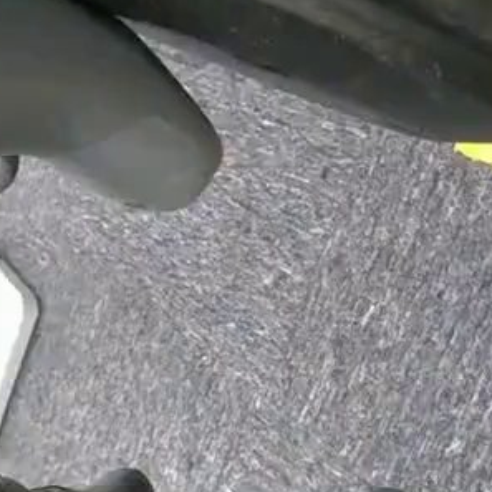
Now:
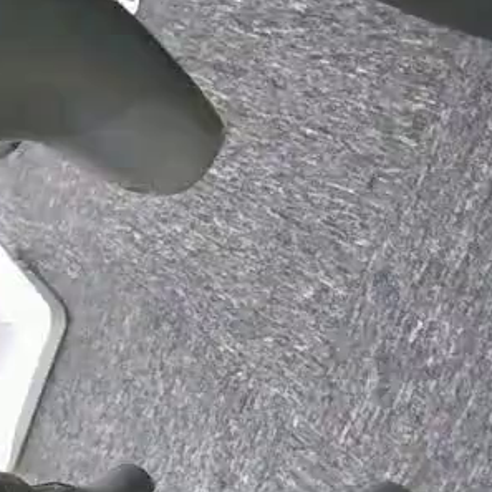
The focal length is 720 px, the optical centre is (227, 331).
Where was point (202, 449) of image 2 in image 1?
[171, 432]
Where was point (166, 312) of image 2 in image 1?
[134, 299]
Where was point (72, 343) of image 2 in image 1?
[44, 331]
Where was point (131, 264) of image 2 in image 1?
[100, 253]
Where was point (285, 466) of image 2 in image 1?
[249, 446]
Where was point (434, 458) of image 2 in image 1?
[386, 435]
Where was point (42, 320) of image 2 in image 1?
[14, 309]
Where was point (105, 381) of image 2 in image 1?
[77, 368]
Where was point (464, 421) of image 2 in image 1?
[413, 399]
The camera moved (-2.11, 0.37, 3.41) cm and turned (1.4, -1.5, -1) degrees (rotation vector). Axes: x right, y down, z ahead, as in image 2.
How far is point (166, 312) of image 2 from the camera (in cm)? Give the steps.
Same point in image 1: (134, 299)
Lens distortion: small
Without the rotation = (134, 299) rotated by (-1.4, 1.5, 1) degrees = (154, 315)
Shift in x = 154 - 166 = -12 px
Pixels from centre = 154 - 227 = -73 px
Depth = (focal length × move right - pixels from centre × move ahead) / shift = (720 × (-2.11) - (-73) × 3.41) / (-12) = (-1519.2 - (-248.93)) / (-12) = -1270.27 / (-12) = 105.9 cm
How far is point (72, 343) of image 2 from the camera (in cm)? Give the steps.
Same point in image 1: (44, 331)
Lens distortion: small
Without the rotation = (44, 331) rotated by (-1.4, 1.5, 1) degrees = (64, 346)
Shift in x = 64 - 72 = -8 px, too small to triangulate
Depth ≈ 122.4 cm
